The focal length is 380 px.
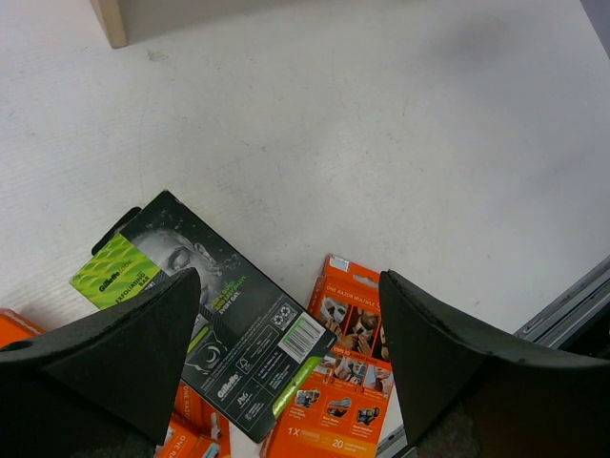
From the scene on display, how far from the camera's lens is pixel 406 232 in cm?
41.4

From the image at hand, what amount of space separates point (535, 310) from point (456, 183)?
0.18 metres

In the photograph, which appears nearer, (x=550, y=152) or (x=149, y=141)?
(x=149, y=141)

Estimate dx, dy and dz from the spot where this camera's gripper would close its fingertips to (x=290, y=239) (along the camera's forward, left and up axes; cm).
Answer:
(22.3, 0.8, 1.0)

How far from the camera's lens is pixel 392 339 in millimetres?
131

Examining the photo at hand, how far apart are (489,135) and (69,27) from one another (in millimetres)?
473

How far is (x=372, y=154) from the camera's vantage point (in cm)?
41.5

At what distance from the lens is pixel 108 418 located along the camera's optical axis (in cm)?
7.9

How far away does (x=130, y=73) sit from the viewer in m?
0.35

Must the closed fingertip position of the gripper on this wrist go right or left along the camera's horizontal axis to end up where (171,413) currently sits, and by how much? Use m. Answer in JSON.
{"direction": "left", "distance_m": 0.037}

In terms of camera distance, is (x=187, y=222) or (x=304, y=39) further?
(x=304, y=39)

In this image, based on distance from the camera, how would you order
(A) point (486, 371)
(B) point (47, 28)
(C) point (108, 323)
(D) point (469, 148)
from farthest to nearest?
(D) point (469, 148)
(B) point (47, 28)
(C) point (108, 323)
(A) point (486, 371)

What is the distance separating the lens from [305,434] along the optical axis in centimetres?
32.5

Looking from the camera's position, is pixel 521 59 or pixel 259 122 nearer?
pixel 259 122

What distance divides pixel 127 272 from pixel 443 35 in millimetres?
461

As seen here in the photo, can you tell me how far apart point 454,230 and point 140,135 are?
34.8 centimetres

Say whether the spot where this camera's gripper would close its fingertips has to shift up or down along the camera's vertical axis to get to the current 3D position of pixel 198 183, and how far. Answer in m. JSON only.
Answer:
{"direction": "up", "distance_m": 0.064}

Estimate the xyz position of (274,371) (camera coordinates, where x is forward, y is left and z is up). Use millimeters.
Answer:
(275, 21, -102)

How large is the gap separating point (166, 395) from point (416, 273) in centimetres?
34.1

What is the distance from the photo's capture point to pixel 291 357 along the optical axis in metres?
0.28

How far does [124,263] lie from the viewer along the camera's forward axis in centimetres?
27.3

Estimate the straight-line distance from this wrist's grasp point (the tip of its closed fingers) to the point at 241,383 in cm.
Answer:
15.5

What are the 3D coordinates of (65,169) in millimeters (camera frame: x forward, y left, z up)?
(321, 206, 55)

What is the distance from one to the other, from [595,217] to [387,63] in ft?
1.17

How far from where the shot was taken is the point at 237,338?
0.905ft

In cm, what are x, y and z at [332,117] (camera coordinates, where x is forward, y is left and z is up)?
(40.7, -3.2, 12.5)

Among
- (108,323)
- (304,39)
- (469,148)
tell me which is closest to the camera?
(108,323)
